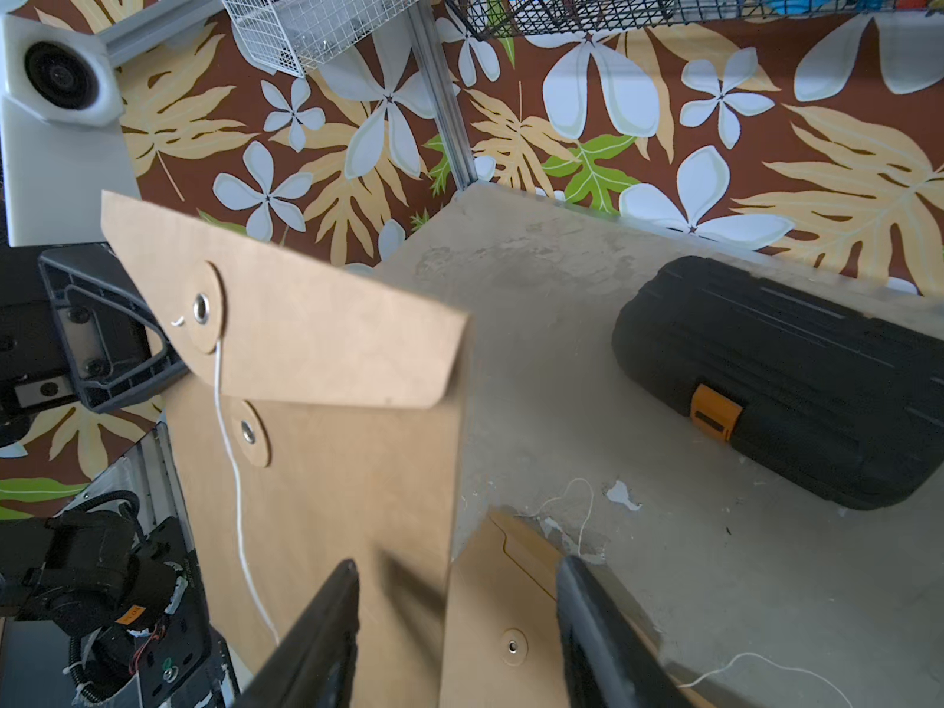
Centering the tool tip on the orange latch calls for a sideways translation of 0.230 m right.
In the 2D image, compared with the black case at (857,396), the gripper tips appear lower.
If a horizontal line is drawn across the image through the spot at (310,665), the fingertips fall above it.
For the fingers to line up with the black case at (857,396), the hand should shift 0.306 m right.
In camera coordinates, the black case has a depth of 0.304 m.
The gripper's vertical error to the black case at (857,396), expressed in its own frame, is 0.076 m down.
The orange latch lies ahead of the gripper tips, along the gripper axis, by 0.235 m.
